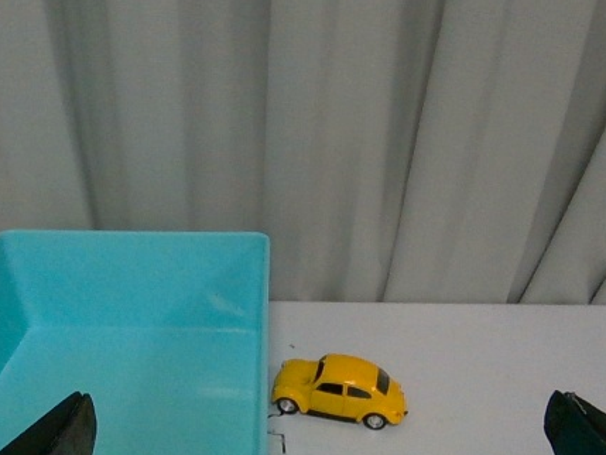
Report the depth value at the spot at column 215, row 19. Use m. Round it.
Close to 0.46 m.
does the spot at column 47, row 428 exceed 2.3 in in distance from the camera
yes
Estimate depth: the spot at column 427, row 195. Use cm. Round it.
Roughly 53 cm.
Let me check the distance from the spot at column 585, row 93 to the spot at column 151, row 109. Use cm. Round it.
Roughly 37 cm.
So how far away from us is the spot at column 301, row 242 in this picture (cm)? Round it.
That's 56 cm.
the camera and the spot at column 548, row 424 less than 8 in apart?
yes
